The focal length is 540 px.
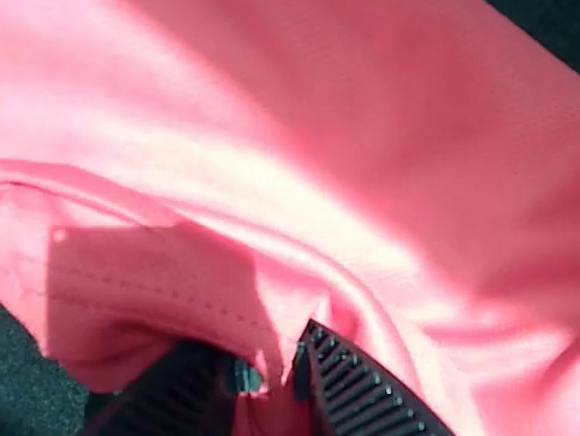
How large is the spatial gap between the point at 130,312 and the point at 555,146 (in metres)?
0.108

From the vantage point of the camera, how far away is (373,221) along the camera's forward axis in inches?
5.09

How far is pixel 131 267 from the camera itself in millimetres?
123

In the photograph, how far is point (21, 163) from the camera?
0.125 m

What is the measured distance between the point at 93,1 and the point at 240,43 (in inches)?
1.26

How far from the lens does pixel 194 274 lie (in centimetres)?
12.4

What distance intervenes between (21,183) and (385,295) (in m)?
0.089

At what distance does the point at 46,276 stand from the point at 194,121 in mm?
48

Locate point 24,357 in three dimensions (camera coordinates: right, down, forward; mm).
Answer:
(-74, 39, 151)

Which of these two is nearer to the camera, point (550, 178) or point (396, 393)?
point (396, 393)

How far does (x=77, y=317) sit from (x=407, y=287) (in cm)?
7.8

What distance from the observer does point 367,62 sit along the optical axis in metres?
0.128

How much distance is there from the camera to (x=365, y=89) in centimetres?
12.9

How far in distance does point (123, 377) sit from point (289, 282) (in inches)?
1.84

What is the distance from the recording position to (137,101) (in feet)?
0.403

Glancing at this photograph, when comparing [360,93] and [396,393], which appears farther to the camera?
[360,93]

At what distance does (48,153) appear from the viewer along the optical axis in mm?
125

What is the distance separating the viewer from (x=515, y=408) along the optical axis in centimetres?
13.9

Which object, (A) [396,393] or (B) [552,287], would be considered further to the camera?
(B) [552,287]

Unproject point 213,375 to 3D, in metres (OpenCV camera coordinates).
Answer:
(-0.015, 0.032, 0.109)

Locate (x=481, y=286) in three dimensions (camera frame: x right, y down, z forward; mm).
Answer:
(47, 17, 134)
